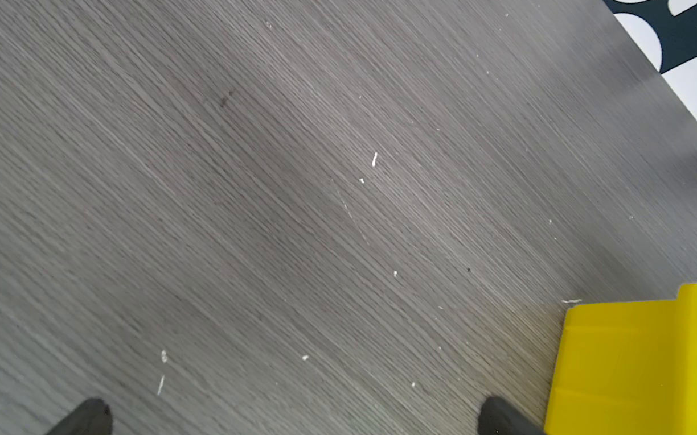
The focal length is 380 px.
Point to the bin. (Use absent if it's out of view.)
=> x=627, y=380
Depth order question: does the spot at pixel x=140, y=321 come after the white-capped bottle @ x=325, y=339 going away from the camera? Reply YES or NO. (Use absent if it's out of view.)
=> absent
